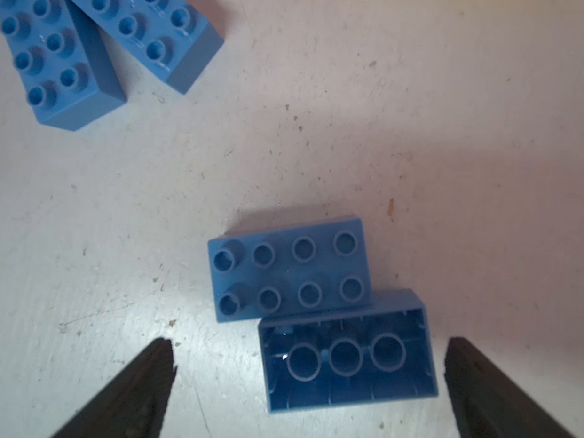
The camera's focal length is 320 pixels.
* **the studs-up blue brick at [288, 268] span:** 6.3 centimeters.
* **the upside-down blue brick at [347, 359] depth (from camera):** 12.3 centimeters.
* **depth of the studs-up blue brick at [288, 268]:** 12.7 centimeters.
